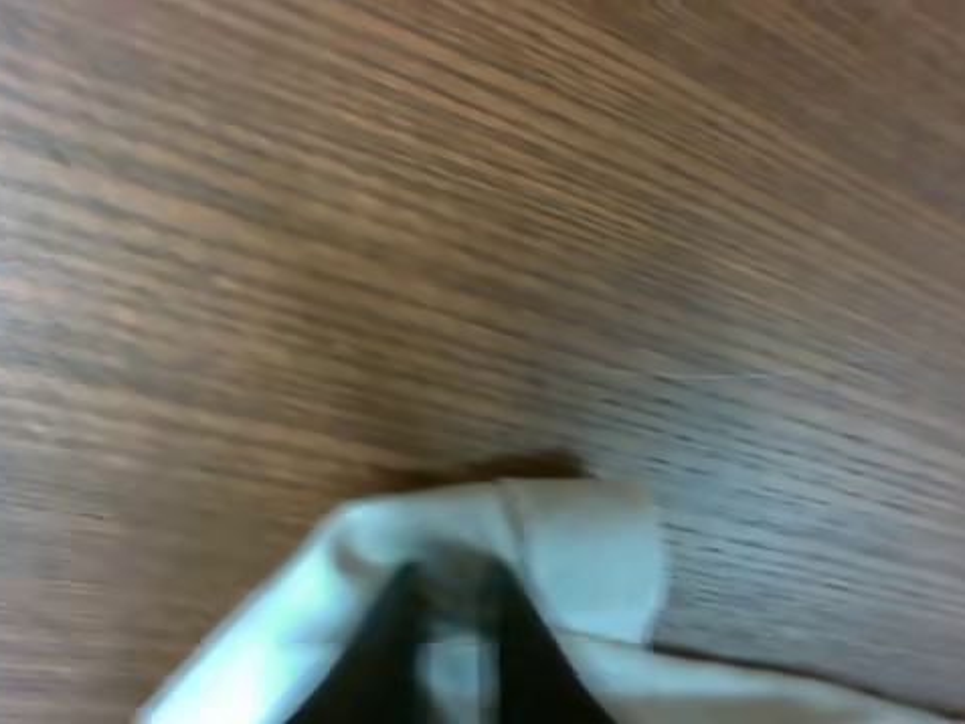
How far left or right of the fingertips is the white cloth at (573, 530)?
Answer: It's 1.9cm to the right.
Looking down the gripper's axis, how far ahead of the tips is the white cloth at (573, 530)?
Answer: 1.4cm.
